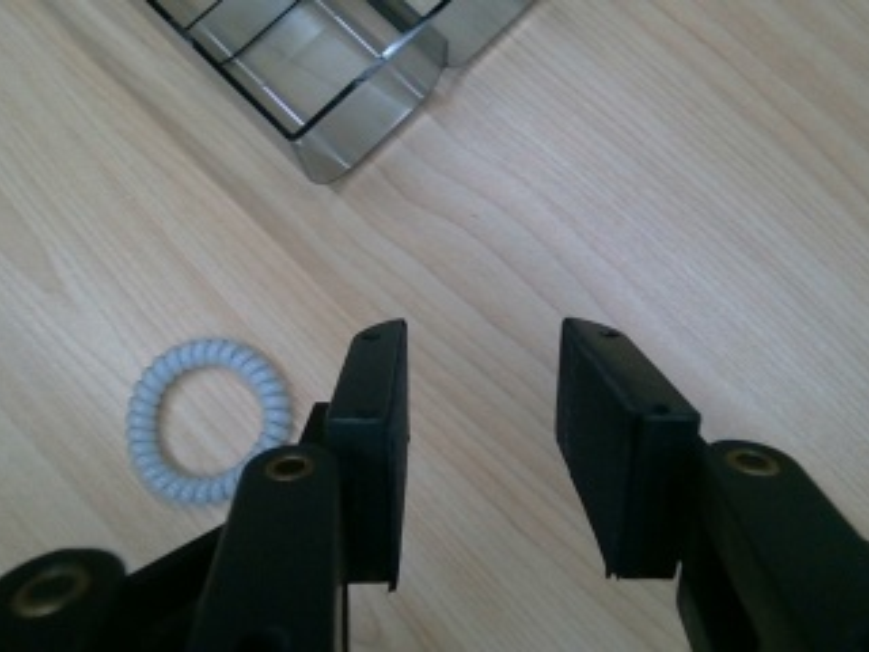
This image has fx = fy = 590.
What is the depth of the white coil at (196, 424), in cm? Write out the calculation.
Real size ≈ 5.3 cm
Edge pixels: (142, 479), (261, 360)
Size in the image = √((261 - 142)² + (479 - 360)²) = 168 px
Distance from the camera = focal length × real size / size in the image = 590 × 5.3 / 168 = 18.6 cm
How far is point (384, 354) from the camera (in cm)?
9.1
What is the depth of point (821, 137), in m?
0.211
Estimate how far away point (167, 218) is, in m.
0.202
